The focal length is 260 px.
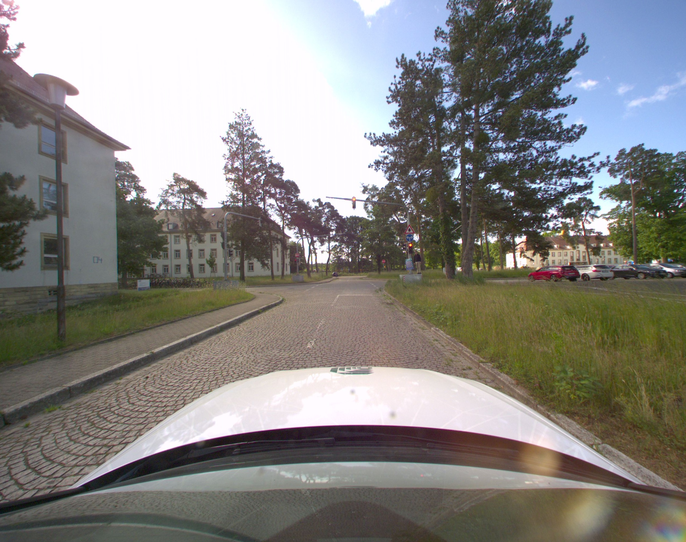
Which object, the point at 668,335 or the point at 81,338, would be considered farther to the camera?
the point at 81,338

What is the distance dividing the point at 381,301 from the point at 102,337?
10.4 metres

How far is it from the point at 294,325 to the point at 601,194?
92143mm

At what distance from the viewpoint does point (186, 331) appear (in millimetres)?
6927

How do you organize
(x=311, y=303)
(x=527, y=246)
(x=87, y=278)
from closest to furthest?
(x=311, y=303) → (x=87, y=278) → (x=527, y=246)

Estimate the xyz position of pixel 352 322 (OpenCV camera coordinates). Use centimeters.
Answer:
(15, 156, 761)

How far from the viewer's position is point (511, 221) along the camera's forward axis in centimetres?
2196

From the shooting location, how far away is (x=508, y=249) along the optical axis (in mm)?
78454

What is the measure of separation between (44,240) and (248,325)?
57.8 ft

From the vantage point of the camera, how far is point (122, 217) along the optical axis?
3310cm

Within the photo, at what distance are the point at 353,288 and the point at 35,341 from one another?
18908mm

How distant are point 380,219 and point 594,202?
2780 inches

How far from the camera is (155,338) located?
242 inches

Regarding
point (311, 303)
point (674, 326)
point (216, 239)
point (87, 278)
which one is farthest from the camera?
point (216, 239)

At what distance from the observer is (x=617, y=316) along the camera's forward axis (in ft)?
16.3

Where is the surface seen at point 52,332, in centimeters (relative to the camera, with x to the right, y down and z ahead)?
(-641, 135, 556)

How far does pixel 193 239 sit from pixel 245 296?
44.8m

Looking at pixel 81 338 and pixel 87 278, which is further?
pixel 87 278

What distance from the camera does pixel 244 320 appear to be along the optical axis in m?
9.23

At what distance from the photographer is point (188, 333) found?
6.60 m

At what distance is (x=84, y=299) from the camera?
1801 centimetres

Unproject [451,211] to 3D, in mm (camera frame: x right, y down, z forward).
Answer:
(9435, -5229, 23301)

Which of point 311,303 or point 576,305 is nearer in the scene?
point 576,305
